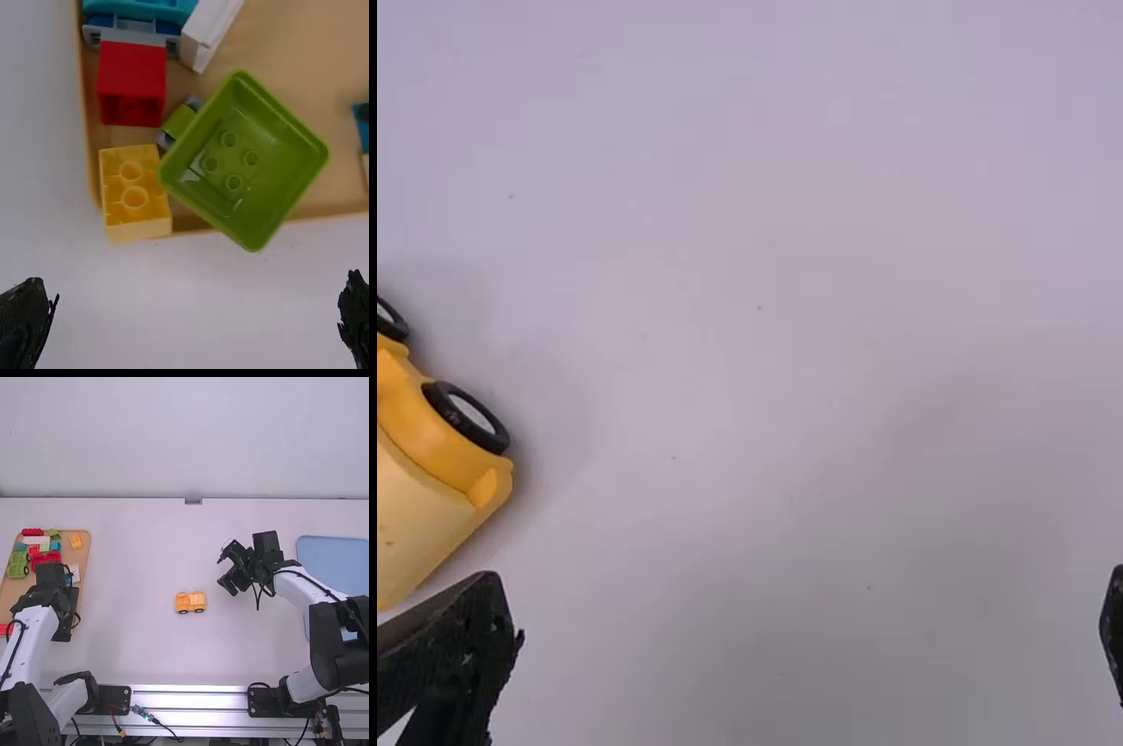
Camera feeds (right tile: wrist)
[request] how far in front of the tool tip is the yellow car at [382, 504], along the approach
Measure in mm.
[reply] 43 mm
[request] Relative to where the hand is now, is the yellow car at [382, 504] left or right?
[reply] left
